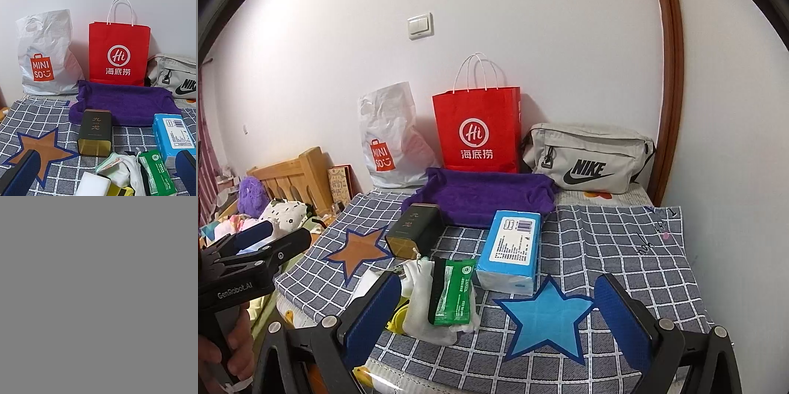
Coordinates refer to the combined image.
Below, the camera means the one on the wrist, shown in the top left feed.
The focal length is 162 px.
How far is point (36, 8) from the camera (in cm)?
57.0
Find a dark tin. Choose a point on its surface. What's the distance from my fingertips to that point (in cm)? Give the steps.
Where the fingertips would meet: pixel (108, 147), depth ≈ 13.1 cm
Dark tin: pixel (95, 133), depth ≈ 37.1 cm
Ahead = object depth - fingertip depth = 37.1 - 13.1 = 24.0 cm
Right of the fingertips ≈ -2.9 cm
Down from the fingertips ≈ 3.0 cm
Total distance = √(ahead² + right² + down²) = √(24.0² + (-2.9)² + 3.0²) = 24.4 cm
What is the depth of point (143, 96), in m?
0.64
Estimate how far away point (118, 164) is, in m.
0.30
